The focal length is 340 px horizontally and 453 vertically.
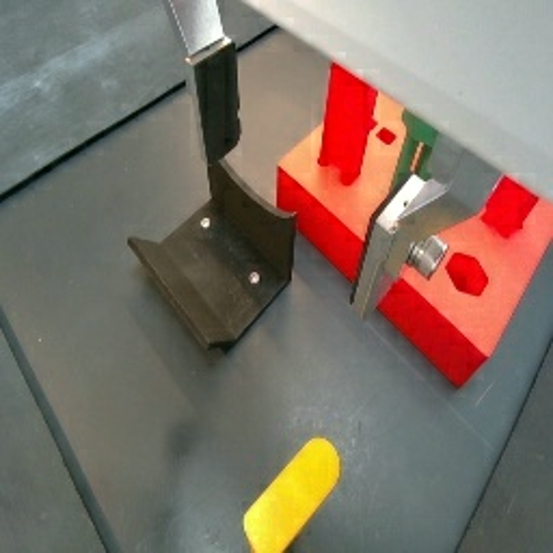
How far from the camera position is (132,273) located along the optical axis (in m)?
0.347

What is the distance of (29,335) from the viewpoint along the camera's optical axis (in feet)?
1.031

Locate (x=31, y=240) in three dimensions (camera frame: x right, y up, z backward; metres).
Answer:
(-0.260, 0.029, -0.363)

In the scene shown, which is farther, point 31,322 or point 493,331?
point 31,322

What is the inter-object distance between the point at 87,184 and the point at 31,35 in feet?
0.472

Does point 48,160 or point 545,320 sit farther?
point 48,160

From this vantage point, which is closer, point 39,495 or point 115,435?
point 39,495

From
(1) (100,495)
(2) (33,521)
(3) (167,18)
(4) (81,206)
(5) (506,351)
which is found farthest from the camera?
(3) (167,18)

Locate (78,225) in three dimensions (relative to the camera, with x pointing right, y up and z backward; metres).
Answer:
(-0.213, 0.043, -0.373)

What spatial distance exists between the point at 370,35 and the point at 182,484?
263 mm

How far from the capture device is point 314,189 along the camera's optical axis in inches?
13.06

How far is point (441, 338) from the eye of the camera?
11.17 inches

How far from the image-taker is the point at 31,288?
0.337 meters

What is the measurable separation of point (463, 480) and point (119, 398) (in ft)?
0.942

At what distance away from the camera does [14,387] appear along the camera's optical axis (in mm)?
273

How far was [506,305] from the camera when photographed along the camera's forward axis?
276mm

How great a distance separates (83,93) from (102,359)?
0.272 metres

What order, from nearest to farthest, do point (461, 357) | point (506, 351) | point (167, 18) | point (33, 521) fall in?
point (33, 521) < point (461, 357) < point (506, 351) < point (167, 18)

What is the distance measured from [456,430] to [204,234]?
0.901ft

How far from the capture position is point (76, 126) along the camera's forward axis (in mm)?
420

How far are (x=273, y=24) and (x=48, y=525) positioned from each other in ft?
1.887

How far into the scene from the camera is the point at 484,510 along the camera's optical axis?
0.803 ft

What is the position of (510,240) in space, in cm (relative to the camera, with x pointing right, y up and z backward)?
(22.1, 2.5, -30.7)
